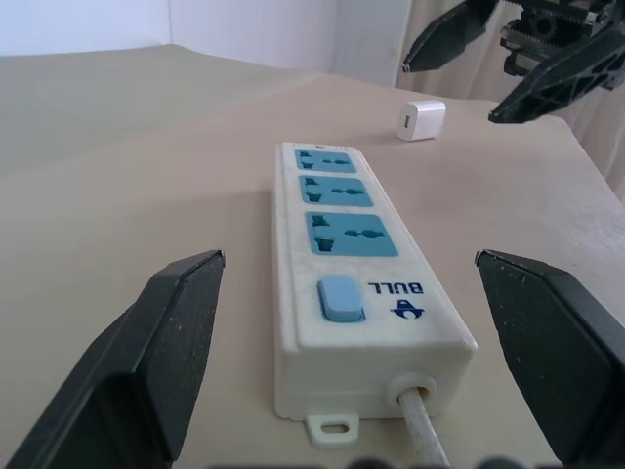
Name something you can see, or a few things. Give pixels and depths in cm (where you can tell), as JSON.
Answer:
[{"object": "thin white cord", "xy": [421, 436]}, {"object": "white charger", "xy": [421, 121], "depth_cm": 39.3}]

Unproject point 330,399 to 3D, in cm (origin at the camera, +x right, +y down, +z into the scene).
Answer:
(0.5, 5.1, 12.0)

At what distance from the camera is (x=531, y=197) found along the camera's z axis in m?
0.31

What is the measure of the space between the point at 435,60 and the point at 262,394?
217 millimetres

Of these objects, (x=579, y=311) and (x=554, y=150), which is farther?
(x=554, y=150)

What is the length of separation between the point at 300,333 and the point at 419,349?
0.113 ft

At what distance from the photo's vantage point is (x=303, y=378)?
0.372 ft

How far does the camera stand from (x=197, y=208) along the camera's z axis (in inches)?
9.20

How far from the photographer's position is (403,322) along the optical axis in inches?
4.60

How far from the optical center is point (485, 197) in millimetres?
297

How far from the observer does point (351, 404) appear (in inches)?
4.78

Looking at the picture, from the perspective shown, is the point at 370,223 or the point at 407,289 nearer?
the point at 407,289

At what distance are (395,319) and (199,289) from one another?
0.06m

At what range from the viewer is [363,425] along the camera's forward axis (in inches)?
4.95

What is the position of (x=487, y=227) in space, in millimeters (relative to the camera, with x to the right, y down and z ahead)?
(117, -6, 257)

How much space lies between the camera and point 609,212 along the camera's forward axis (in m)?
0.30

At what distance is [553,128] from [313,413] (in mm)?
564

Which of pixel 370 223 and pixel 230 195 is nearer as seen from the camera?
pixel 370 223
